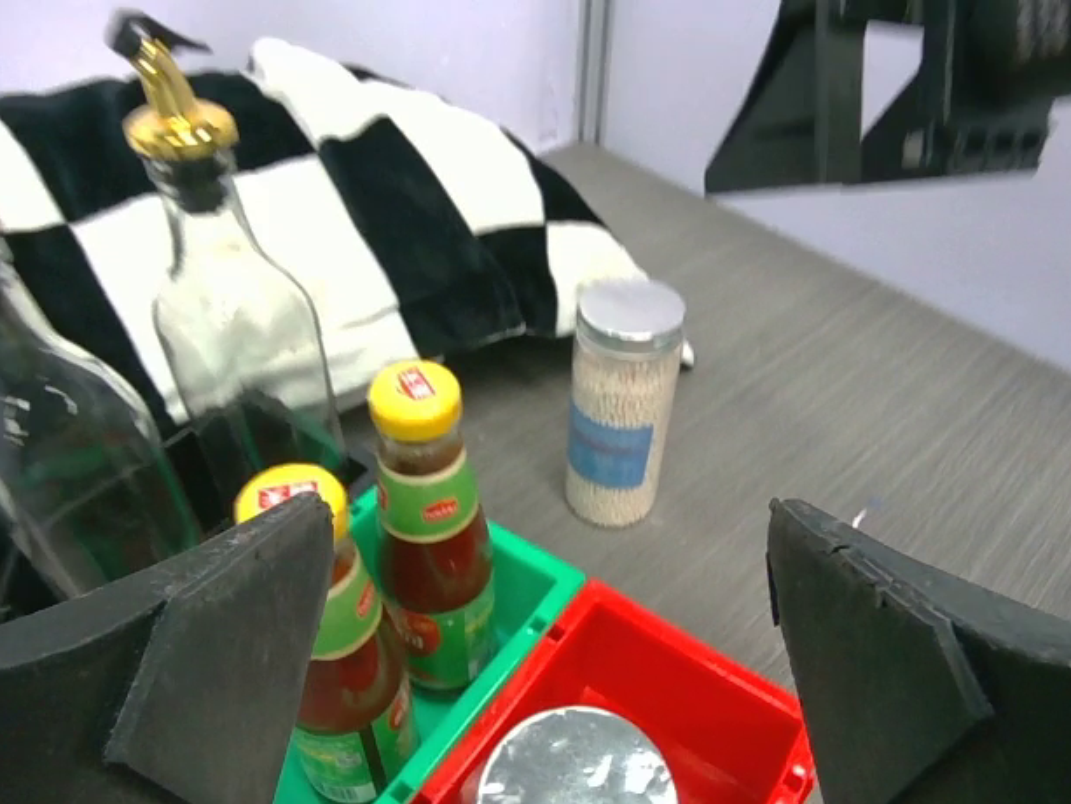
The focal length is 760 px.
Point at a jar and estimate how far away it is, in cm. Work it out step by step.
Position in the image: (435, 567)
Opposite edges: (383, 528), (486, 522)
Size in pixels = √((486 − 383)² + (528 − 522)²) = 103 px
True size ≈ 4.3 cm
Depth = focal length × true size / size in pixels = 760 × 4.3 / 103 = 31.7 cm
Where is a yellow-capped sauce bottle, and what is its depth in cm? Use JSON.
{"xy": [353, 724], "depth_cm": 28.7}
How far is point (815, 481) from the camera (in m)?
0.512
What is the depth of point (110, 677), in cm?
7.5
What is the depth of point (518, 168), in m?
0.505
